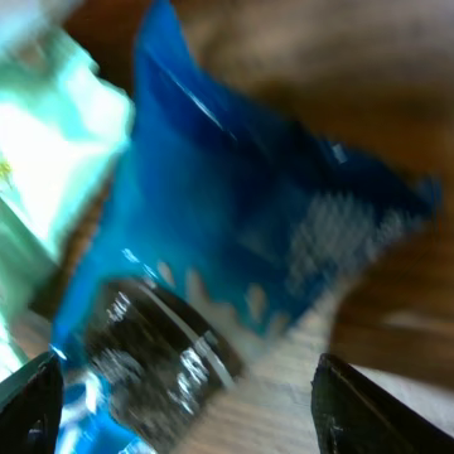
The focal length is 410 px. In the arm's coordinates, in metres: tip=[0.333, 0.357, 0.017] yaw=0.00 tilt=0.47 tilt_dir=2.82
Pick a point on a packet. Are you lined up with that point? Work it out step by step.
Packet: pixel (255, 212)
Where the gripper would land: (184, 375)
Error right in the image ≈ 0.013 m
Error up in the image ≈ 0.039 m
Image right, in the arm's axes = (cos(yaw), sin(yaw)) = (cos(0.00), sin(0.00)) = (1.000, 0.000)
Image up, in the arm's axes = (-sin(yaw), cos(yaw)) = (0.000, 1.000)
Move = error right × image right + error up × image up = 0.013 × (1.000, 0.000) + 0.039 × (0.000, 1.000) = (0.013, 0.039) m
Goal = tip + move = (0.333, 0.357) + (0.013, 0.039) = (0.346, 0.396) m
Length of the move = √(0.013² + 0.039²) = 0.041 m
Lined up (within 0.02 m)? 0.041 ≥ 0.02, so no
